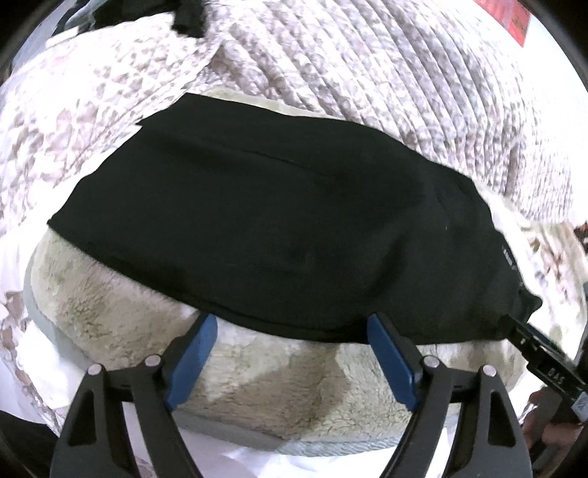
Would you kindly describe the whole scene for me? A large piece of black fabric lies on a fuzzy beige surface, with pale quilted bedding around it. Two dark gripper fingers with blue inner pads reach in from the bottom edge. At the lower right, part of a hand is visible beside another dark gripper.
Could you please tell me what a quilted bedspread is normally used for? It is normally used to cover a bed.
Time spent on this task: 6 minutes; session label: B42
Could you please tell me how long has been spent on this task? 6 minutes have been spent on this task.
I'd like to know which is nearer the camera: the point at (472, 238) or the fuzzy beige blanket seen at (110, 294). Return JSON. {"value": "fuzzy beige blanket seen at (110, 294)"}
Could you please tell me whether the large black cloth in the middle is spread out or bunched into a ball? Spread out
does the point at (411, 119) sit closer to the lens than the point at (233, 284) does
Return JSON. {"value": false}
